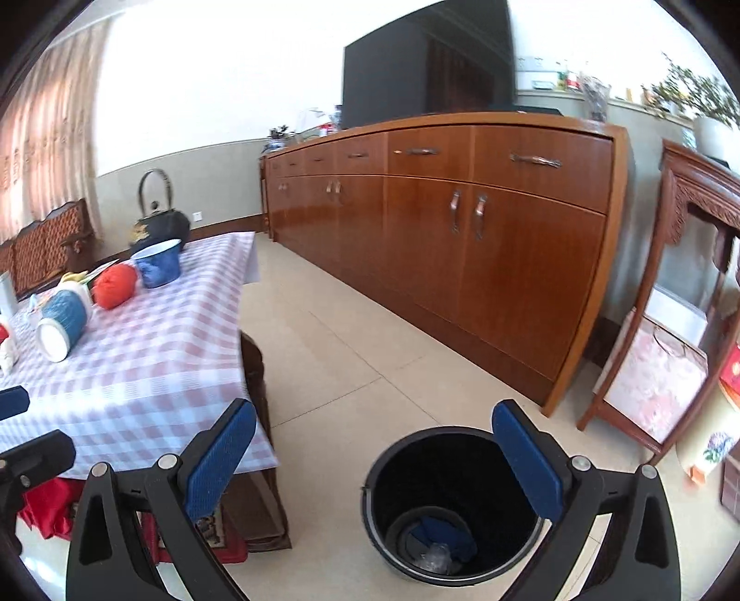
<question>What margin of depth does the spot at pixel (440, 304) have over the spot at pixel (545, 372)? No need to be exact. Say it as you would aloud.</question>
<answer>Twenty-eight centimetres</answer>
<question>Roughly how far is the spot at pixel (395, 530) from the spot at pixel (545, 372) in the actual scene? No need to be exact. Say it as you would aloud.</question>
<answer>Fifty-five centimetres</answer>
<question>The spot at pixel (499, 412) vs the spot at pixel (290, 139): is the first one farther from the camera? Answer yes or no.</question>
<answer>No</answer>
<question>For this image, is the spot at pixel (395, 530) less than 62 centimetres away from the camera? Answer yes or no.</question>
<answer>Yes</answer>
